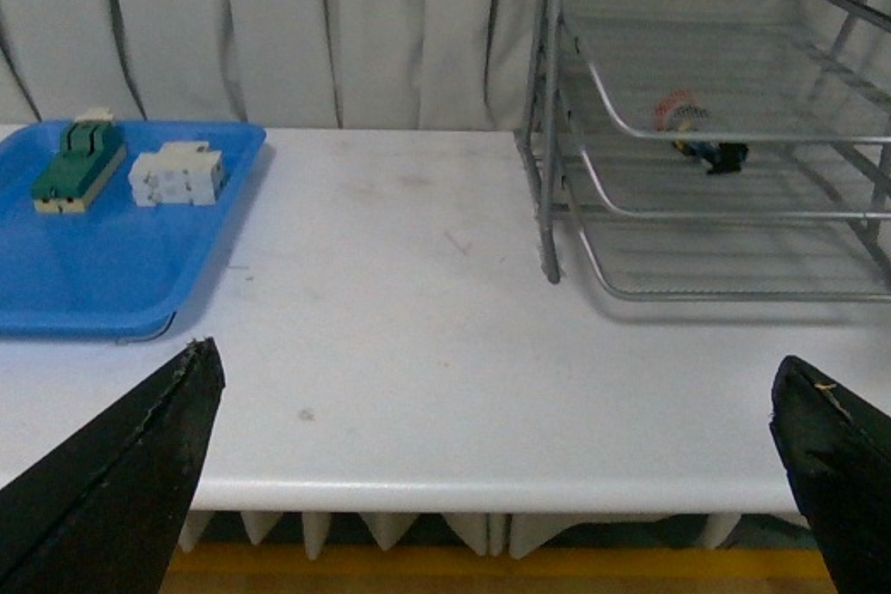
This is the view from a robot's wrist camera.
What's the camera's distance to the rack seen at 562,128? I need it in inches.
The camera is 21.7in from the rack seen at 562,128.

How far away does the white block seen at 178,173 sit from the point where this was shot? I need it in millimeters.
Roughly 598mm.

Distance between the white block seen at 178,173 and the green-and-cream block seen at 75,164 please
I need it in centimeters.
Just about 11.3cm.

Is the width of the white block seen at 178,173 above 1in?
yes

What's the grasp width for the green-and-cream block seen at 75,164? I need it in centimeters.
Just about 5.3cm.

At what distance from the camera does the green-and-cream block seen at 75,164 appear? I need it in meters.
I'd estimate 0.629m.

